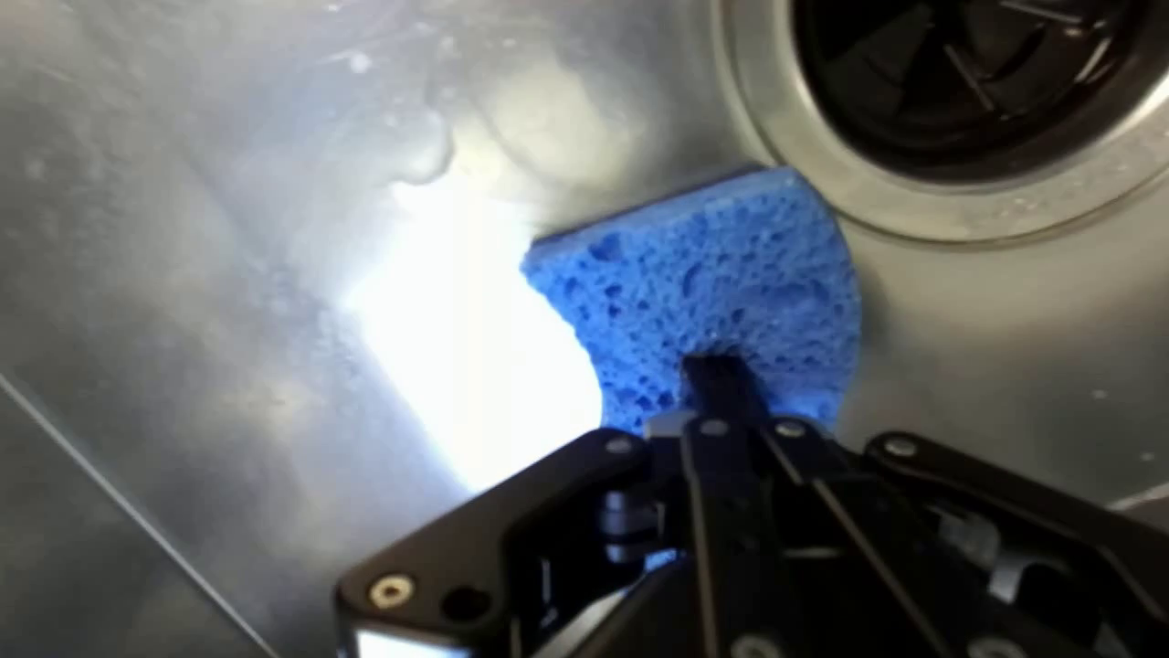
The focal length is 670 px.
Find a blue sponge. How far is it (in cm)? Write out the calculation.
Location: (712, 292)
Endpoints: (591, 364), (855, 277)
Span in the image = sqrt((855 - 591)**2 + (364 - 277)**2) = 278 px
Real span ~ 6.5 cm
Depth = focal length * real span / span in the image = 670 * 6.5 / 278 = 15.7 cm
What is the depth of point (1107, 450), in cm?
17.7
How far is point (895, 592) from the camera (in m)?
0.079
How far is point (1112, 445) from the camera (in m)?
0.176
